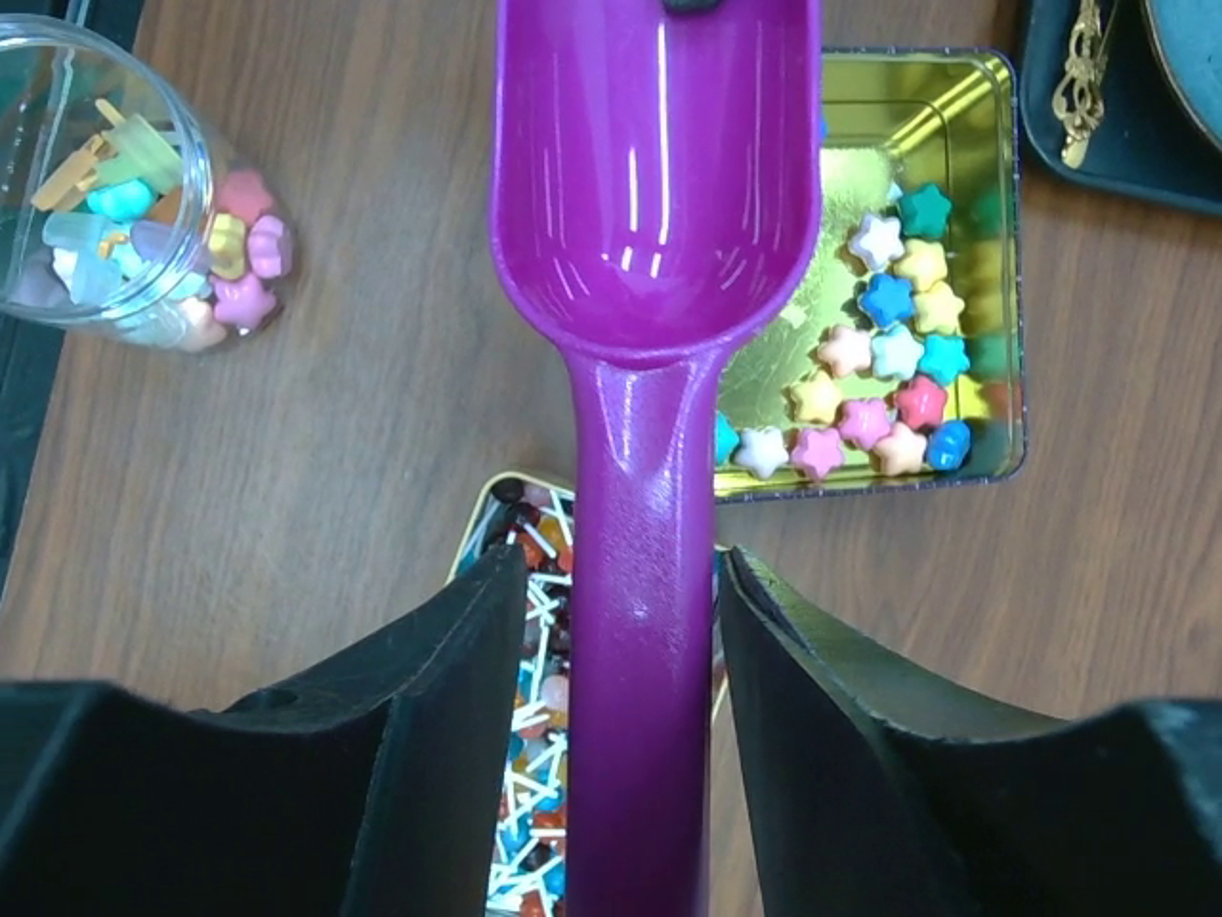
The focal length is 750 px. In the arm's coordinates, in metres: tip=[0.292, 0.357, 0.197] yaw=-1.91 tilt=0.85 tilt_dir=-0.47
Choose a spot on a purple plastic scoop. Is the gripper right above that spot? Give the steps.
Purple plastic scoop: at (655, 214)
Where the gripper would land: (619, 560)
Offset right in the picture ≈ 0.008 m
Offset up in the picture ≈ 0.071 m
Picture right, in the arm's axes = (cos(yaw), sin(yaw)) = (cos(-1.91), sin(-1.91)) = (-0.333, -0.943)
Picture up, in the arm's axes = (-sin(yaw), cos(yaw)) = (0.943, -0.333)
Move = offset right · picture right + offset up · picture up = 0.008 · (-0.333, -0.943) + 0.071 · (0.943, -0.333) = (0.064, -0.031) m
Goal = tip + move = (0.292, 0.357) + (0.064, -0.031) = (0.356, 0.326) m
Distance to move = √(0.064² + (-0.031)²) = 0.071 m
Lined up (within 0.02 m)? 0.071 ≥ 0.02, so no
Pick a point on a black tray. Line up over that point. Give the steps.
Black tray: at (1148, 153)
Where the gripper would land: (619, 560)
Offset right in the picture ≈ 0.280 m
Offset up in the picture ≈ 0.163 m
Picture right, in the arm's axes = (cos(yaw), sin(yaw)) = (cos(-1.91), sin(-1.91)) = (-0.333, -0.943)
Picture up, in the arm's axes = (-sin(yaw), cos(yaw)) = (0.943, -0.333)
Move = offset right · picture right + offset up · picture up = 0.280 · (-0.333, -0.943) + 0.163 · (0.943, -0.333) = (0.060, -0.318) m
Goal = tip + move = (0.292, 0.357) + (0.060, -0.318) = (0.352, 0.039) m
Distance to move = √(0.060² + (-0.318)²) = 0.324 m
Lined up before the move (within 0.02 m)? 0.324 ≥ 0.02, so no
